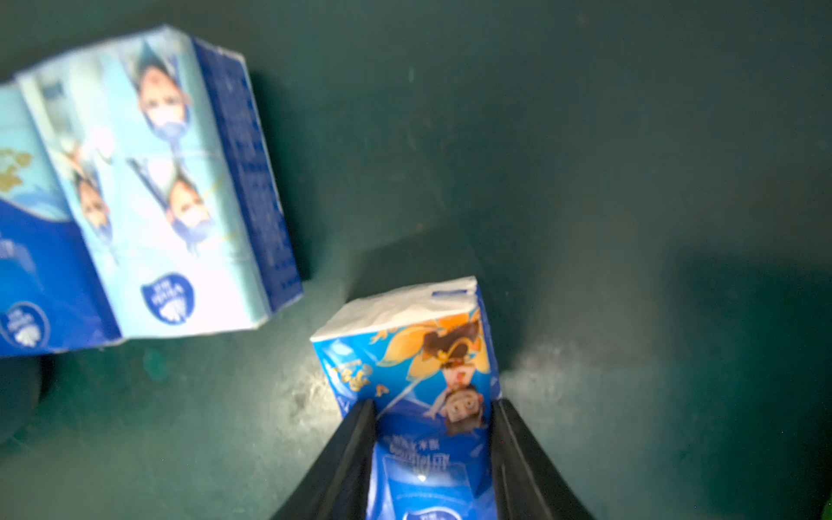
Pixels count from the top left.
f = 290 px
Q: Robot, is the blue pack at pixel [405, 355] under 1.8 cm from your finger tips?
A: no
